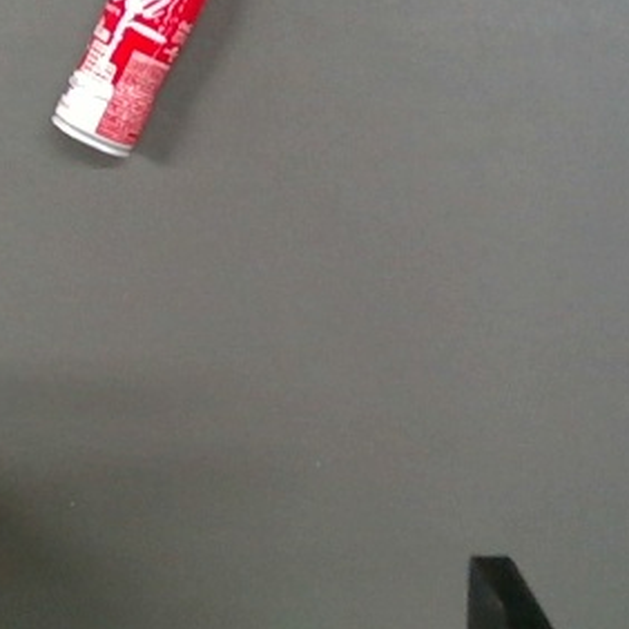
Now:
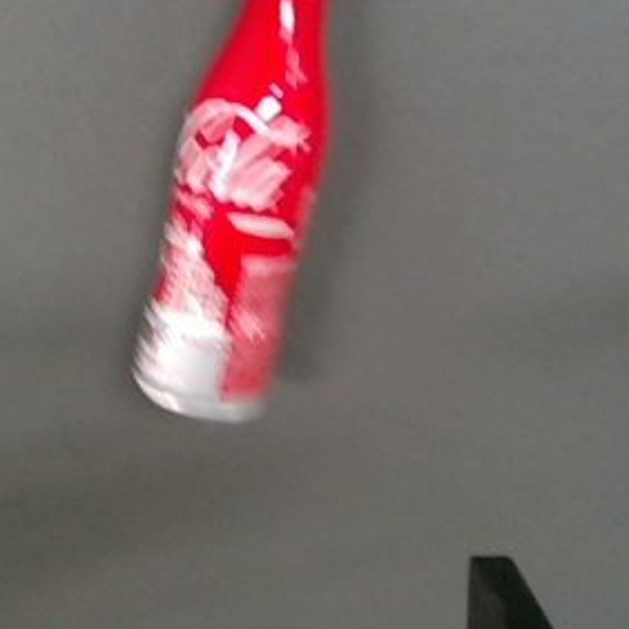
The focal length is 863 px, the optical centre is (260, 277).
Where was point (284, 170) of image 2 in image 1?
[169, 2]
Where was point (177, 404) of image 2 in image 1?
[70, 132]
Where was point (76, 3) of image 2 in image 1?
out of view
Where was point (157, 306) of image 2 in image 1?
[76, 72]
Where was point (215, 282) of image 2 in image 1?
[111, 60]
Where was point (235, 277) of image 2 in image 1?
[125, 61]
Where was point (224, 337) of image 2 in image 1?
[108, 95]
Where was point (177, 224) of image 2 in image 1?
[100, 22]
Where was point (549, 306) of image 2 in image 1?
[325, 155]
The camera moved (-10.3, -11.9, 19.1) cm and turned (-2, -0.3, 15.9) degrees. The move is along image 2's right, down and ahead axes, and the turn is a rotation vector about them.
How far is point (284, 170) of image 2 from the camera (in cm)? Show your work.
Same point in image 1: (169, 2)
Lens distortion: small
Corrected for the turn = (169, 2) rotated by (2, 0.3, -15.9) degrees = (96, 4)
Disparity in x = 96 - 284 = -188 px
Pixels from centre = 96 - 260 = -164 px
Depth = (focal length * move right - pixels from centre * move ahead) / disparity = (863 * (-10.3) - (-164) * 19.1) / (-188) = (-8888.9 - (-3132.4)) / (-188) = -5756.5 / (-188) = 30.6 cm
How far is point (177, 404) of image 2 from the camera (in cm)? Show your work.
Same point in image 1: (70, 132)
Lens distortion: small
Corrected for the turn = (70, 132) rotated by (2, 0.3, -15.9) degrees = (37, 159)
Disparity in y = 159 - 404 = -245 px
Pixels from centre = 159 - 277 = -118 px
Depth = (focal length * move down - pixels from centre * move ahead) / disparity = (863 * (-11.9) - (-118) * 19.1) / (-245) = (-10269.7 - (-2253.8)) / (-245) = -8015.9 / (-245) = 32.7 cm
